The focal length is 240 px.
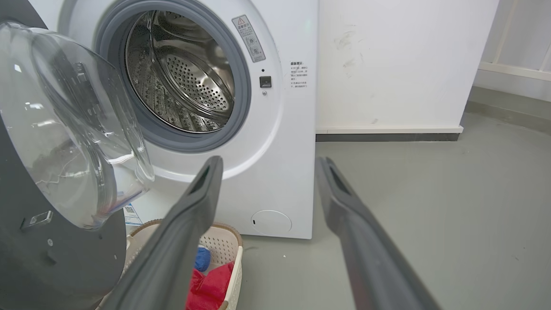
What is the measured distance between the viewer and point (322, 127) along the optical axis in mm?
1132

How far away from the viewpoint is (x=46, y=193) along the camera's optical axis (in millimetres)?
205

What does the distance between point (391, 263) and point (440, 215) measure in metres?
0.875

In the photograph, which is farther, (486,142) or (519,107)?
(519,107)

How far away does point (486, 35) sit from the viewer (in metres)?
0.858

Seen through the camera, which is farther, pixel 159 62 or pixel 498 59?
pixel 498 59

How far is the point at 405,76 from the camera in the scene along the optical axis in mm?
972

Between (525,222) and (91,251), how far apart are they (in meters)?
1.086

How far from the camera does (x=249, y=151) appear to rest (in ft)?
1.815

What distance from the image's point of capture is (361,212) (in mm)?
81

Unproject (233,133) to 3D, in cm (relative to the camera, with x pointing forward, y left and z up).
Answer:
(53.5, 9.6, 4.9)

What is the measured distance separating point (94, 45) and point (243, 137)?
1.188 ft

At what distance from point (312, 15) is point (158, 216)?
672 mm

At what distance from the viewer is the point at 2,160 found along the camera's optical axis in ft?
0.555

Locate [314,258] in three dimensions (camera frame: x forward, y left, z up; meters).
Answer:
(0.671, -0.107, -0.290)

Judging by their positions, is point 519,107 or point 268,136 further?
point 519,107

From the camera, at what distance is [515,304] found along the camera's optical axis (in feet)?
1.760
